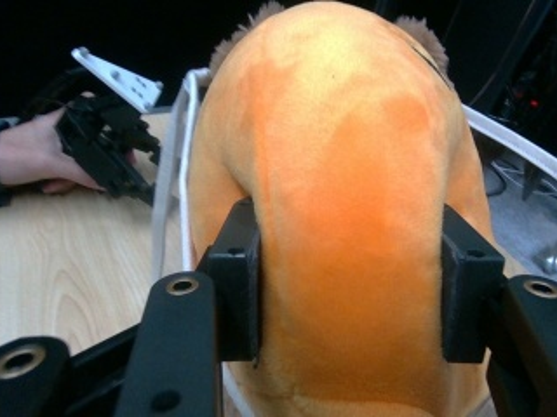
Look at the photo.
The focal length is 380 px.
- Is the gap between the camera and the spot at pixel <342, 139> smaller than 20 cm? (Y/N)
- Y.
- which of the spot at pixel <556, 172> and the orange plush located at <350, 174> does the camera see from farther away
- The spot at pixel <556, 172>.
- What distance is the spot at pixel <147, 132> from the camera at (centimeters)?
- Approximately 42.3 cm.
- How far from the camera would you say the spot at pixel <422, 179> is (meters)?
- Approximately 0.077 m.
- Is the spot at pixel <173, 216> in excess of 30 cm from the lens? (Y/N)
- Y.
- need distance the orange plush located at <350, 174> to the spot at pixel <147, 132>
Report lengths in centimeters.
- Approximately 38.9 cm.
